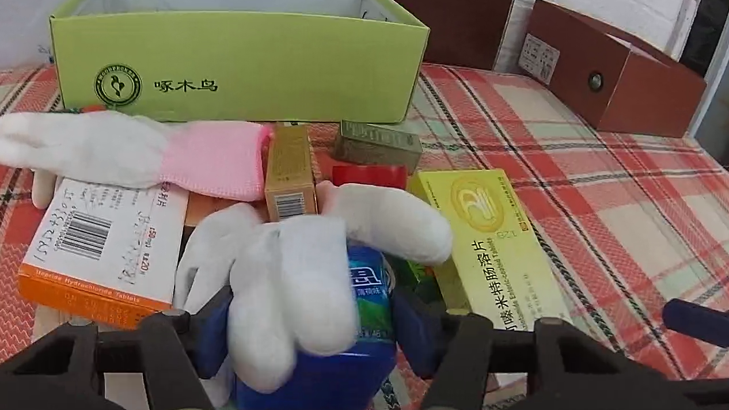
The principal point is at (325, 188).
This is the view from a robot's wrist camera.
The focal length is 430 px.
### Find the pink cuff in the camera frame (x right, y down, z forward) and report its coordinates in millimeters.
(-54, -18, 225)

### Tell me the coordinates of the white plush toy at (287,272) in the camera's frame of reference, where the axes are x right, y down, z forward, in millimeters.
(-9, 26, 134)

